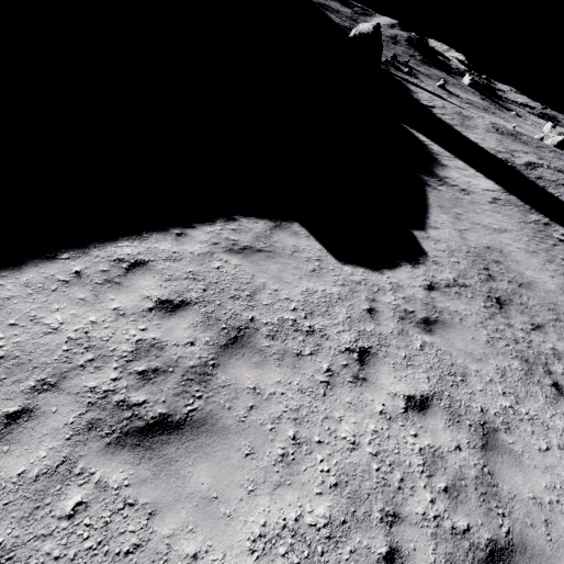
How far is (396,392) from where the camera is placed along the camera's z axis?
224 inches

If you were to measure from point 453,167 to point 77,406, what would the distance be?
69.7ft

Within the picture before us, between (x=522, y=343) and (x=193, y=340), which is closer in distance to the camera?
(x=193, y=340)

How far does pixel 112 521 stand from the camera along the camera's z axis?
10.7 ft

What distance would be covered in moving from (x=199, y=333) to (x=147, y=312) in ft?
2.69

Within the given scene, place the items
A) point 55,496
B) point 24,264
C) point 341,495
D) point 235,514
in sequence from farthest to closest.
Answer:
point 24,264, point 341,495, point 235,514, point 55,496

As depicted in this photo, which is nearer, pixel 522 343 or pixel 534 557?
pixel 534 557

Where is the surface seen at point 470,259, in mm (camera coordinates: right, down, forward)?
(5911, -733, 11268)

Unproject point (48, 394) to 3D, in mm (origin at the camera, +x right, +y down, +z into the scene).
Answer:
(-2571, 1230, 3846)

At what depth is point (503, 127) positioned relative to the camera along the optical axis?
104ft

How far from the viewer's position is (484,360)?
7291mm

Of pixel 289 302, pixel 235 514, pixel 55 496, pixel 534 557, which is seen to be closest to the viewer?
pixel 55 496

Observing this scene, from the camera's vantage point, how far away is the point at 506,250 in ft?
43.1

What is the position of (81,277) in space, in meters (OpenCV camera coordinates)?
(-3.05, -0.08, 5.23)

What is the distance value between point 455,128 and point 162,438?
29377 millimetres

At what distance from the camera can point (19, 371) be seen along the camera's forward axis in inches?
155

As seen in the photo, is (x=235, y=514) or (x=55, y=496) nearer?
(x=55, y=496)

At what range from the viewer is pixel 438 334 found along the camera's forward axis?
7.43 metres

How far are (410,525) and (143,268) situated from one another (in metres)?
5.09

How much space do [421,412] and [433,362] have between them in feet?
4.42

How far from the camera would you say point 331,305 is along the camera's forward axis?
6.86m

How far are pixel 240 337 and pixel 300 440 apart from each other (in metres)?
1.69

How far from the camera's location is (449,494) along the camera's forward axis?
15.3 ft
